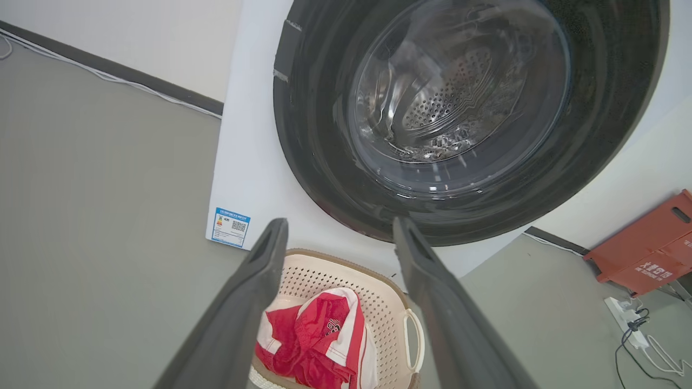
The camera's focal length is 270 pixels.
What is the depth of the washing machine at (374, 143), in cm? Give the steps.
Actual size ≈ 60.9 cm
Opposite edges: (218, 143), (625, 143)
Size in the image = 625 − 218 = 407 px
Distance = focal length × actual size / size in the image = 270 × 60.9 / 407 = 40.4 cm
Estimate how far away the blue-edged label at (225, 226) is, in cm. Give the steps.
Actual size ≈ 7.0 cm
Opposite edges: (213, 223), (246, 233)
Size in the image = √((246 − 213)² + (233 − 223)²) = 34 px
Distance = focal length × actual size / size in the image = 270 × 7.0 / 34 = 55.6 cm
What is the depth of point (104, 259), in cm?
50.1
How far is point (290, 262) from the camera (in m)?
0.53
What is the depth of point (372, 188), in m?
0.46
